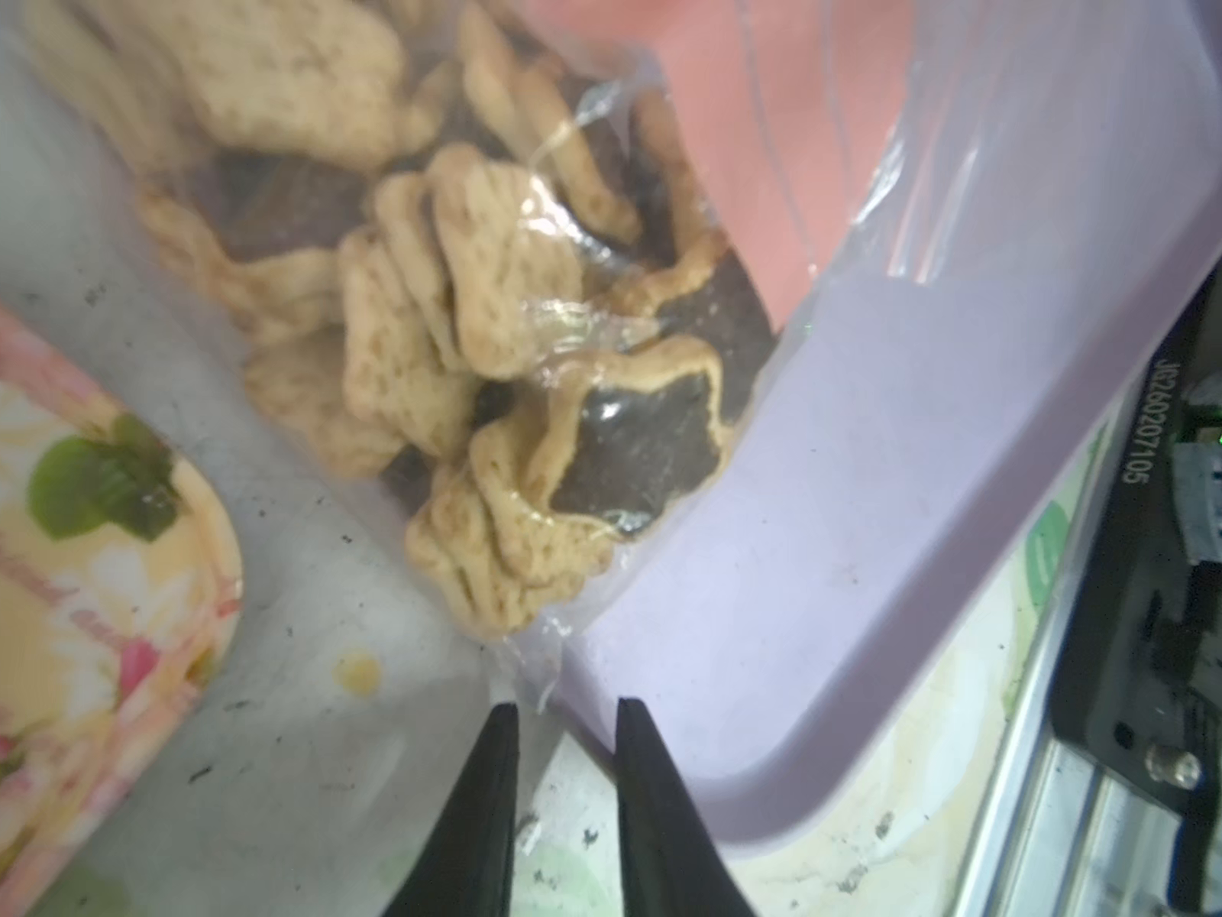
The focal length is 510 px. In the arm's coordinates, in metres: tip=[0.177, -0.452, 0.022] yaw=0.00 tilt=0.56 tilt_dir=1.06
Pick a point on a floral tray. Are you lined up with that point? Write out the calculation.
Floral tray: at (50, 558)
Spot straight below the gripper: (559, 710)
Gap right in the image: about -0.083 m
Gap up in the image: about 0.033 m
Image right, in the arm's axes = (cos(yaw), sin(yaw)) = (cos(0.00), sin(0.00)) = (1.000, 0.000)
Image up, in the arm's axes = (-sin(yaw), cos(yaw)) = (0.000, 1.000)
Move = gap right * image right + gap up * image up = -0.083 * (1.000, 0.000) + 0.033 * (0.000, 1.000) = (-0.083, 0.033) m
New position = tip + move = (0.177, -0.452) + (-0.083, 0.033) = (0.094, -0.419) m
Distance to move = sqrt((-0.083)^2 + 0.033^2) = 0.089 m
Lined up (within 0.02 m)? 0.089 >= 0.02, so no
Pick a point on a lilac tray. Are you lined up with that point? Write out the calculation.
Lilac tray: at (935, 403)
Spot straight below the gripper: (559, 710)
Gap right in the image: about 0.107 m
Gap up in the image: about 0.061 m
Image right, in the arm's axes = (cos(yaw), sin(yaw)) = (cos(0.00), sin(0.00)) = (1.000, 0.000)
Image up, in the arm's axes = (-sin(yaw), cos(yaw)) = (0.000, 1.000)
Move = gap right * image right + gap up * image up = 0.107 * (1.000, 0.000) + 0.061 * (0.000, 1.000) = (0.107, 0.061) m
New position = tip + move = (0.177, -0.452) + (0.107, 0.061) = (0.284, -0.391) m
Distance to move = sqrt(0.107^2 + 0.061^2) = 0.123 m
Lined up (within 0.02 m)? 0.123 >= 0.02, so no
